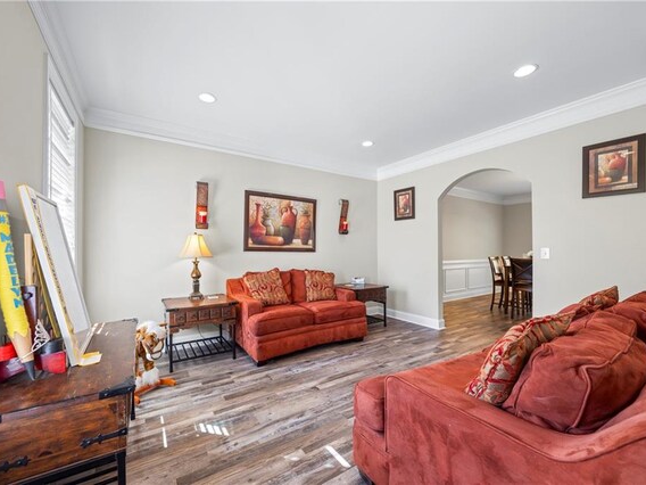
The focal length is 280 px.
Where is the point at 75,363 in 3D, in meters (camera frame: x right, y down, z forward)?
(-1.02, 0.50, 1.17)

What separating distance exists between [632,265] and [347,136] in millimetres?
3172

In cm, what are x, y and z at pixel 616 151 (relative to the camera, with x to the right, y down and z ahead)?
(278, -86, 270)

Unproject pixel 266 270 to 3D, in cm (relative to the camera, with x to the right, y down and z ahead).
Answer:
(-79, 39, 402)

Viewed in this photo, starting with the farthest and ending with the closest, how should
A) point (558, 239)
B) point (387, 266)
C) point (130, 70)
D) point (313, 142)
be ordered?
point (387, 266)
point (313, 142)
point (558, 239)
point (130, 70)

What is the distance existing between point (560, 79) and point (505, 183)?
14.4 feet

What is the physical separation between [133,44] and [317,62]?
4.40 ft

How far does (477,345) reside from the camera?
3.60 meters

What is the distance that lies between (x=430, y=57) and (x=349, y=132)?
1479 mm

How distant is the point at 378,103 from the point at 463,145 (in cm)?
168

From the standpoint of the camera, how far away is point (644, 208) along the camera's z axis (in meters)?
2.56

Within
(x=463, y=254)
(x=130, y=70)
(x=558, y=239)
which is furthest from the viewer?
(x=463, y=254)

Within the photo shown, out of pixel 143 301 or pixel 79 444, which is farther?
pixel 143 301

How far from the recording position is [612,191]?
2722 millimetres

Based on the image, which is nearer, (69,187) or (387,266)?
(69,187)

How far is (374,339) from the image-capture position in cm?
377

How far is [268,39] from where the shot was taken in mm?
1991

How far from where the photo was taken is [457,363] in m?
1.62

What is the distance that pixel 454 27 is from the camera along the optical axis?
6.26 ft

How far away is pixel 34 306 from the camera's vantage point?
1.08 metres

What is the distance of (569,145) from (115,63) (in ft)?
14.1

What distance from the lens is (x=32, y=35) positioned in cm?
156
